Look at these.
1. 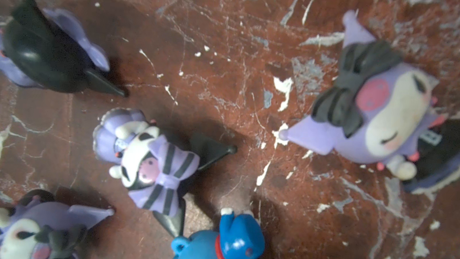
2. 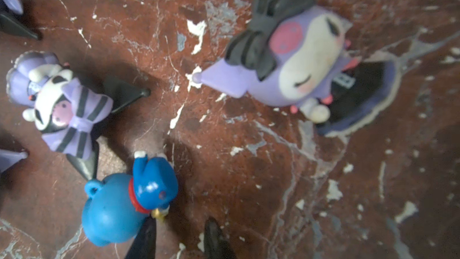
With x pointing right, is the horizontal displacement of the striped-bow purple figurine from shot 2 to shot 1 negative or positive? positive
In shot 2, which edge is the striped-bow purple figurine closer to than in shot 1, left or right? left
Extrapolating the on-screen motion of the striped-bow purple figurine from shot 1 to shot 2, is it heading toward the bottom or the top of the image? the top
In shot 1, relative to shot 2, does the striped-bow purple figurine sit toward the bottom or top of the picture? bottom
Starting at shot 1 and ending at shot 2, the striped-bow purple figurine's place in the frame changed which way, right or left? left
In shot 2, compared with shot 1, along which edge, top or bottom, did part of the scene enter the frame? bottom
